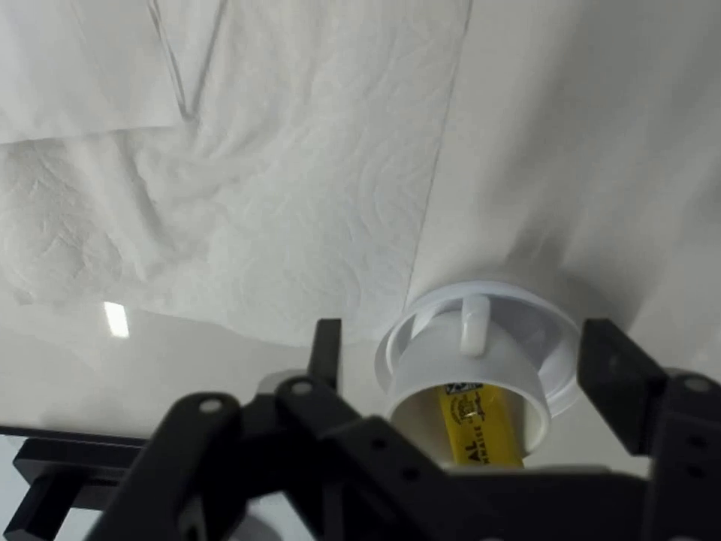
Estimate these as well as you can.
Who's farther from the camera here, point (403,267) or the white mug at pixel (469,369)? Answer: Point (403,267), it's more distant.
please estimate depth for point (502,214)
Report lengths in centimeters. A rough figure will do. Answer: Somewhere near 21 cm.
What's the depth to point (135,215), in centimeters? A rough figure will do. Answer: About 22 cm from the camera.
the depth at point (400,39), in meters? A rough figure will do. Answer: Estimated at 0.17 m.
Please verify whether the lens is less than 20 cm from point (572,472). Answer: Yes
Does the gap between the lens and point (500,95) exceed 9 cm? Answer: Yes
